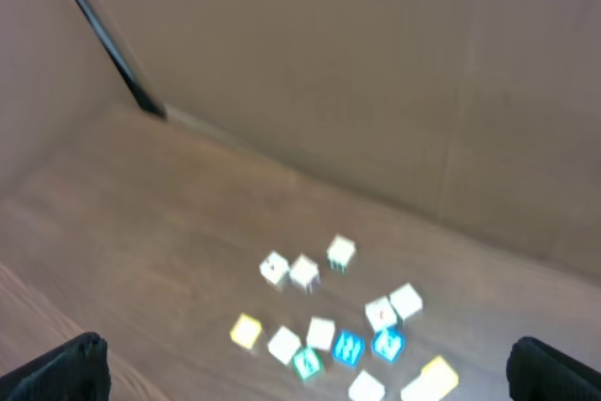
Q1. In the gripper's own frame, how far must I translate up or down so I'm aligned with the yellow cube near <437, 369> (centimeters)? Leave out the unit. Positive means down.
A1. 26.8

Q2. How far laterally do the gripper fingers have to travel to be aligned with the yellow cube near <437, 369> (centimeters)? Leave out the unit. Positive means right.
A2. 12.9

